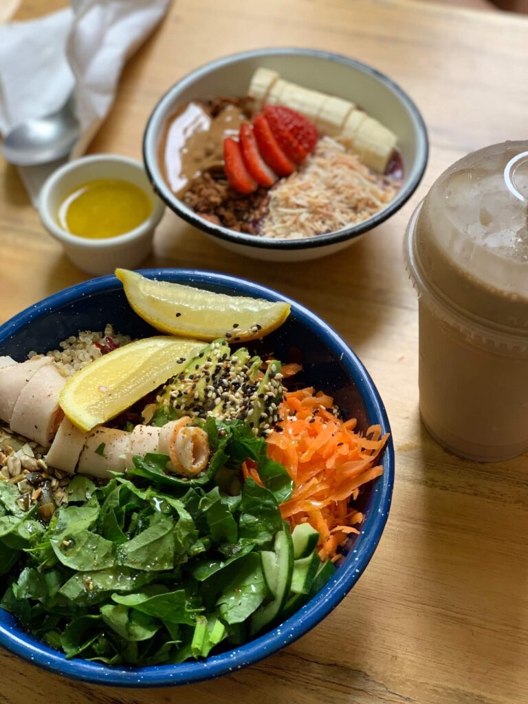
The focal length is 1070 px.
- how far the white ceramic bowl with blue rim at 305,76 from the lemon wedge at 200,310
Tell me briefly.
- Approximately 8 inches.
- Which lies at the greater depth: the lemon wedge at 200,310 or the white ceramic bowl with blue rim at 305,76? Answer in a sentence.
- I think the white ceramic bowl with blue rim.
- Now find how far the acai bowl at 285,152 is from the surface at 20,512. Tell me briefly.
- Looks like 10 inches.
